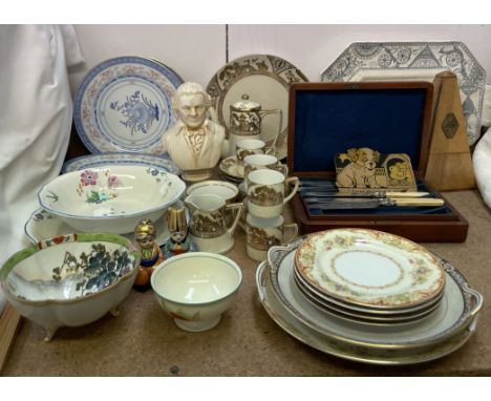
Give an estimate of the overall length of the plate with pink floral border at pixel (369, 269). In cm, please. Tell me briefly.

Somewhere around 19.7 cm.

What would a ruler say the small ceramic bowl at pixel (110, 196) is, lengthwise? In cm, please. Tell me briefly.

22.9 cm or so.

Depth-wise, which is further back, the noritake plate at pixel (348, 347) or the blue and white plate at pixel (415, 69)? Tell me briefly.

the blue and white plate

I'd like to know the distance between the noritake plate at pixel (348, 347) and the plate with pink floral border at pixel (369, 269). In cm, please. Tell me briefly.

approx 12.4 cm

